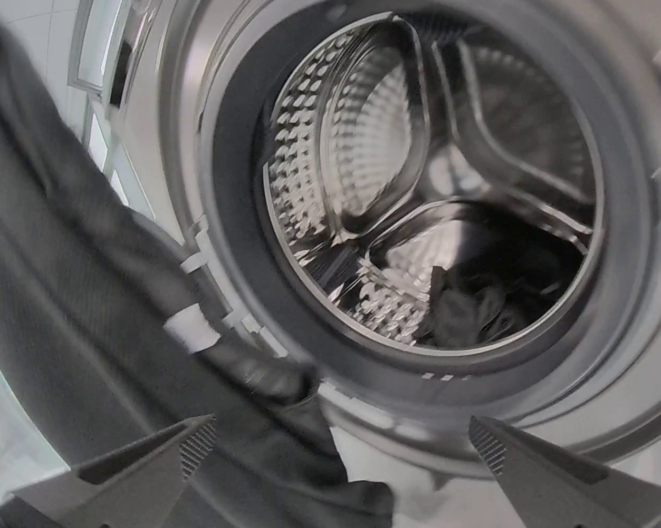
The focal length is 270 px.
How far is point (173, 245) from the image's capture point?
281 millimetres

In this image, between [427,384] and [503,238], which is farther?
[503,238]

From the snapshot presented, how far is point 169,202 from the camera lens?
0.952ft

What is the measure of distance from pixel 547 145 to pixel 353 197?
1.088 feet

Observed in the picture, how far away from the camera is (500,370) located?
19.3 centimetres

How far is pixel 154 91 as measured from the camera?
0.692 feet

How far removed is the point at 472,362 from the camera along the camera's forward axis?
22.4 cm

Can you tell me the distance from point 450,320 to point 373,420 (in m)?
0.15

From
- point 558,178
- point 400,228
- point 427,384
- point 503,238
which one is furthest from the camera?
point 400,228

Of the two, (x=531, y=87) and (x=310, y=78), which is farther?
(x=310, y=78)

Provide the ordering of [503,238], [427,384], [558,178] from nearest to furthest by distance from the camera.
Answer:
[427,384], [558,178], [503,238]

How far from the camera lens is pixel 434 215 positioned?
41.4cm

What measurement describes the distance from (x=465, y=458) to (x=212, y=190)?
0.34 m

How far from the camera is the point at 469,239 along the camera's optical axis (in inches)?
15.85

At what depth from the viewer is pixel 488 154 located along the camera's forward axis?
1.053 ft

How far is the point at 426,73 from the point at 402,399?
40.9cm

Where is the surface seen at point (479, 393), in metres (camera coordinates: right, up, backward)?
(0.115, -0.099, -0.180)

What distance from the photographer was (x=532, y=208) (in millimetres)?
321

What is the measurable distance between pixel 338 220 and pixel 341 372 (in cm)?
34.5

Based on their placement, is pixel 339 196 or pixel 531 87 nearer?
pixel 531 87

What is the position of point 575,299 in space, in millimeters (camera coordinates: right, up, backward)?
(169, -22, -147)

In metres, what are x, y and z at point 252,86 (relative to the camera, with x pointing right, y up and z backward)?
(-0.058, 0.134, -0.182)

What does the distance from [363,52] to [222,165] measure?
12.68 inches
